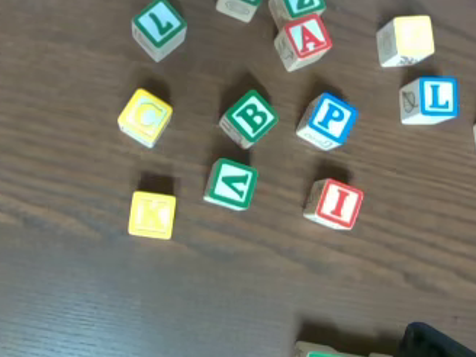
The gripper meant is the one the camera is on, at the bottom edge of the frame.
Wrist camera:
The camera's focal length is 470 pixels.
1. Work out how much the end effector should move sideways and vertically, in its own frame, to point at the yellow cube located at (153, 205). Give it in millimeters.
You'd move 26mm left and 87mm down.
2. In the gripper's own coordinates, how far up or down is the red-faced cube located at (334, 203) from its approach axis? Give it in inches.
Move the gripper 3.6in down.
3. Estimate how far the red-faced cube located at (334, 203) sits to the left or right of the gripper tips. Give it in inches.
4.1in right or so.
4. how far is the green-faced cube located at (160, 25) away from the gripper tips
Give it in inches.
11.4in.
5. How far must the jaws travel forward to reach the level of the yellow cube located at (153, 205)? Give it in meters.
It's 0.220m.
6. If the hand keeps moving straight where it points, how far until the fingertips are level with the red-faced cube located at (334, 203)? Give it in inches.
Something like 9.1in.
